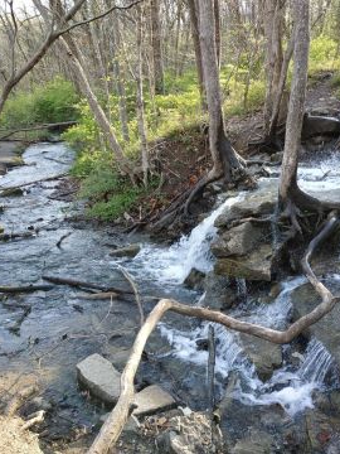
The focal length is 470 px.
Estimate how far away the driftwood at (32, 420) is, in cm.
475.4
